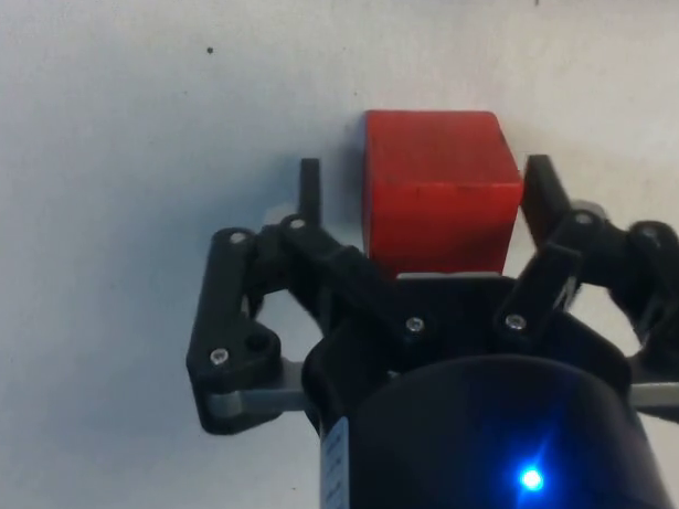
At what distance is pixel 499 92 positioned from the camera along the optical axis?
25.4cm

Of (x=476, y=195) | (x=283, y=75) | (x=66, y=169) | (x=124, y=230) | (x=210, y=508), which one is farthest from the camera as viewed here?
(x=210, y=508)

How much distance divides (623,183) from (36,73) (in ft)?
0.761

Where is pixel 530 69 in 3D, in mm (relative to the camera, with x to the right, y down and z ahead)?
(70, -68, 248)

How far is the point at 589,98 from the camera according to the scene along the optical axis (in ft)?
0.843

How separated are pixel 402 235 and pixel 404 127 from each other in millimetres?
43

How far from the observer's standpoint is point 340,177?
276 millimetres

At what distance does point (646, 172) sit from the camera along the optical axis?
0.279 meters

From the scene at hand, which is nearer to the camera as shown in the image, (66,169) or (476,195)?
(476,195)

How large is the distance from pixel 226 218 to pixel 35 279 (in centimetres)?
9.5

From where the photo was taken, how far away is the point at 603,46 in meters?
0.244

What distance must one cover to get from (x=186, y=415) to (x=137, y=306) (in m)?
0.086

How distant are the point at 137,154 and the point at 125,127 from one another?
0.039 ft

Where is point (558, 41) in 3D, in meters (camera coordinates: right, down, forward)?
(0.078, -0.076, 0.242)

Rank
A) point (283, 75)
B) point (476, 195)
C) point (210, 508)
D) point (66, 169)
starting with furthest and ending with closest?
1. point (210, 508)
2. point (66, 169)
3. point (283, 75)
4. point (476, 195)

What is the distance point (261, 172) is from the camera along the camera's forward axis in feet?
0.898

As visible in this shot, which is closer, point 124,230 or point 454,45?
point 454,45

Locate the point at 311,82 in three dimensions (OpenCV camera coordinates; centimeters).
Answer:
(-1.0, -6.3, 24.9)

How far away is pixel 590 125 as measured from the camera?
0.264 m

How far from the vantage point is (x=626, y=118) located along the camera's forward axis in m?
0.263

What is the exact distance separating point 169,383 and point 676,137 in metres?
0.267

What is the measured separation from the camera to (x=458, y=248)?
0.778ft

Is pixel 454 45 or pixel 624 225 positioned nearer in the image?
pixel 454 45
